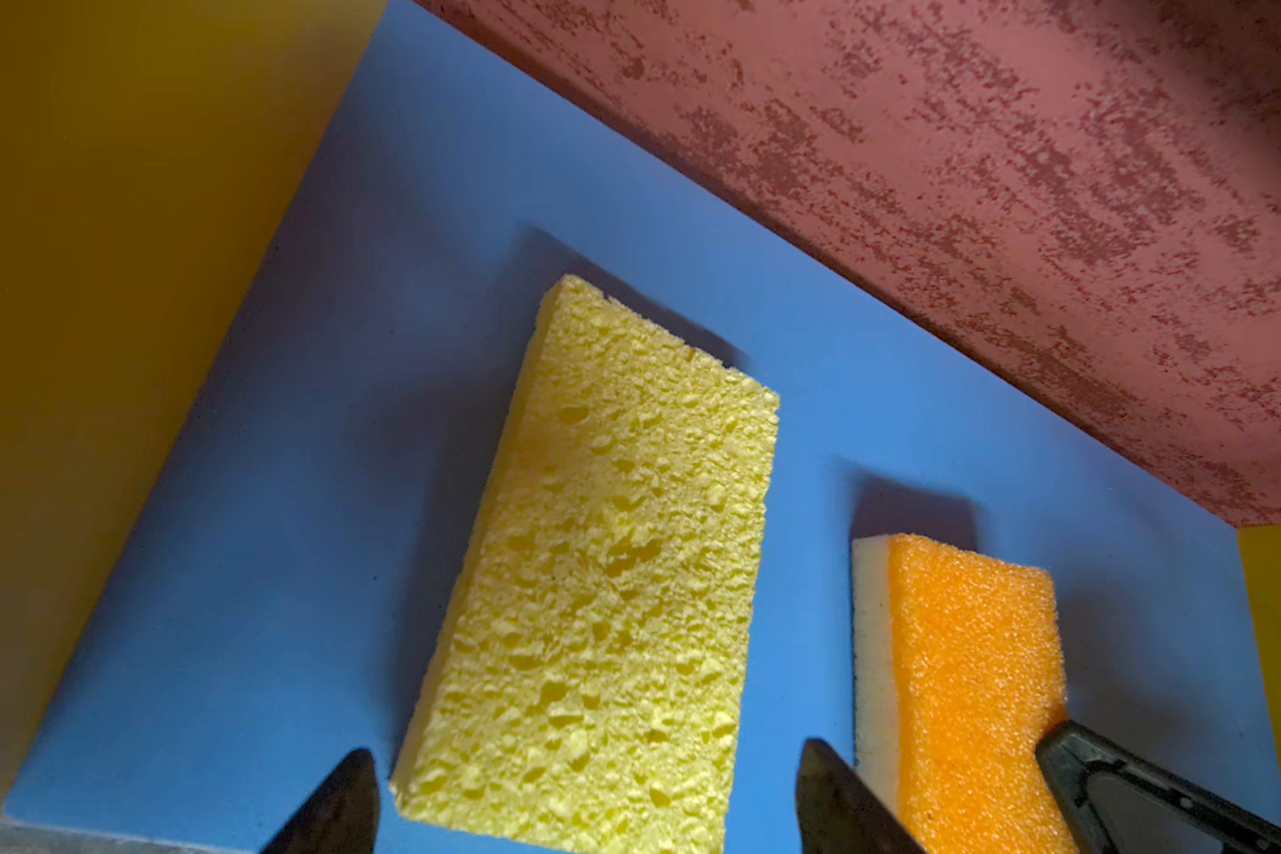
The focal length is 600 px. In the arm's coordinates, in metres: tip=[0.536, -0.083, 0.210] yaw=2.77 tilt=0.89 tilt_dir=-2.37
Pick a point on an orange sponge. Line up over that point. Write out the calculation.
Orange sponge: at (971, 698)
Spot straight below the gripper: (515, 743)
Gap right in the image ~ 0.143 m
Gap up in the image ~ 0.003 m
Image right, in the arm's axes = (cos(yaw), sin(yaw)) = (cos(2.77), sin(2.77)) = (-0.932, 0.363)
Image up, in the arm's axes = (-sin(yaw), cos(yaw)) = (-0.363, -0.932)
Move = gap right * image right + gap up * image up = 0.143 * (-0.932, 0.363) + 0.003 * (-0.363, -0.932) = (-0.134, 0.049) m
Target = tip + move = (0.536, -0.083) + (-0.134, 0.049) = (0.402, -0.034) m
Distance to move = sqrt((-0.134)**2 + 0.049**2) = 0.143 m
Lined up to begin with (within 0.02 m)? 0.143 >= 0.02, so no
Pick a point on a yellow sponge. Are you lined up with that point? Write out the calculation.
Yellow sponge: at (601, 572)
Spot straight below the gripper: (515, 743)
Gap right in the image ~ 0.020 m
Gap up in the image ~ 0.034 m
Image right, in the arm's axes = (cos(yaw), sin(yaw)) = (cos(2.77), sin(2.77)) = (-0.932, 0.363)
Image up, in the arm's axes = (-sin(yaw), cos(yaw)) = (-0.363, -0.932)
Move = gap right * image right + gap up * image up = 0.020 * (-0.932, 0.363) + 0.034 * (-0.363, -0.932) = (-0.031, -0.024) m
Target = tip + move = (0.536, -0.083) + (-0.031, -0.024) = (0.505, -0.107) m
Distance to move = sqrt((-0.031)**2 + (-0.024)**2) = 0.039 m
Lined up (within 0.02 m)? 0.039 >= 0.02, so no
